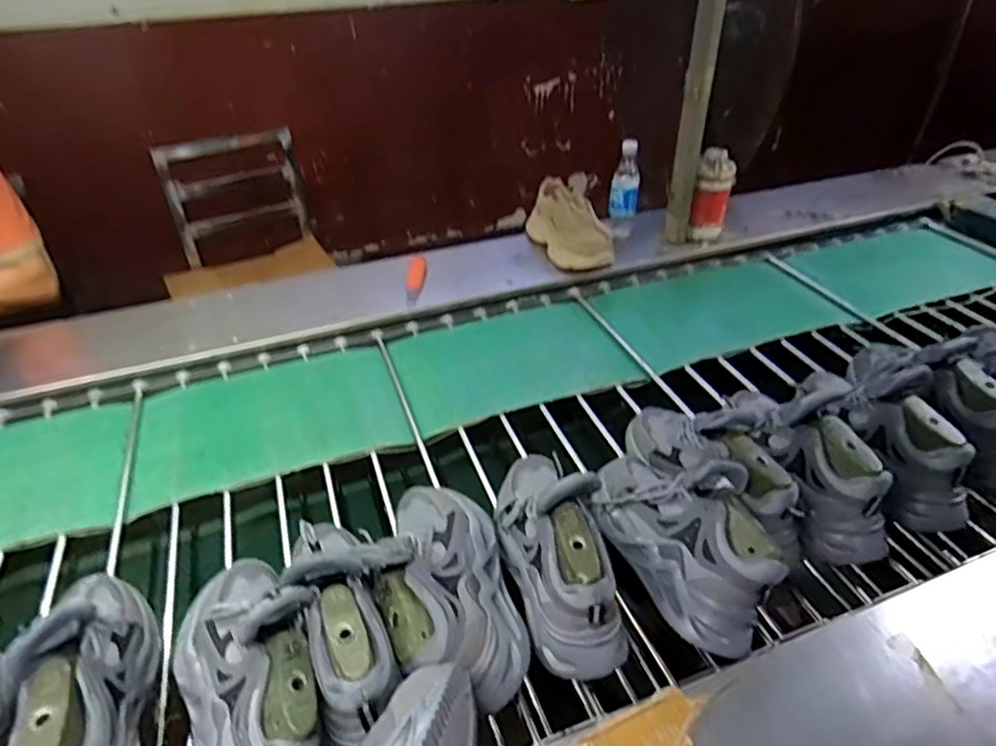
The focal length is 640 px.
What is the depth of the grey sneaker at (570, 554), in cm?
72.0
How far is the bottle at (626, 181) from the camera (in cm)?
142.5
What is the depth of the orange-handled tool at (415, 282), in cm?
133.6
